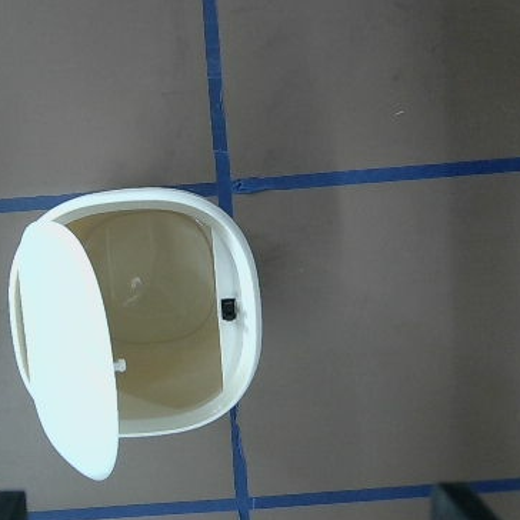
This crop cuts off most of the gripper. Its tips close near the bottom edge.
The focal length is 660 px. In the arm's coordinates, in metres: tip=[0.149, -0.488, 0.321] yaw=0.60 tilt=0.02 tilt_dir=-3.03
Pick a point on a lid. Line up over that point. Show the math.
Lid: at (69, 350)
Spot straight below the gripper: (203, 305)
Error right in the image ≈ -0.069 m
Error up in the image ≈ 0.001 m
Image right, in the arm's axes = (cos(yaw), sin(yaw)) = (cos(0.60), sin(0.60)) = (0.825, 0.565)
Image up, in the arm's axes = (-sin(yaw), cos(yaw)) = (-0.565, 0.825)
Move = error right · image right + error up · image up = -0.069 · (0.825, 0.565) + 0.001 · (-0.565, 0.825) = (-0.057, -0.038) m
New position = tip + move = (0.149, -0.488) + (-0.057, -0.038) = (0.092, -0.526) m
Length of the move = √((-0.057)² + (-0.038)²) = 0.069 m
Lined up already (within 0.02 m)? 0.069 ≥ 0.02, so no
